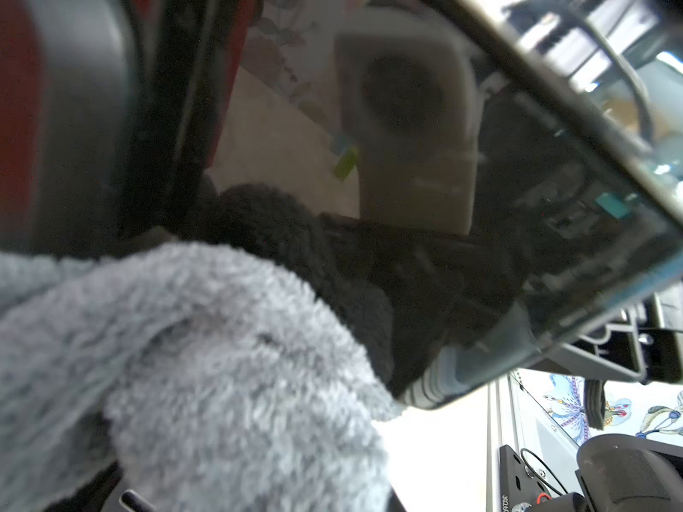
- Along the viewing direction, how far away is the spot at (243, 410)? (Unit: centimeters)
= 4.3
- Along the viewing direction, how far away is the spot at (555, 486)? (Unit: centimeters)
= 40.8
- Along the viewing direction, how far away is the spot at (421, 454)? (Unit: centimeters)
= 7.0
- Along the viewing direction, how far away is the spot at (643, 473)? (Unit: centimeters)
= 23.6
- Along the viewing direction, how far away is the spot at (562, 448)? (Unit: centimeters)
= 50.8
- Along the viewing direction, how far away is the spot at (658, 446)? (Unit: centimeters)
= 25.3
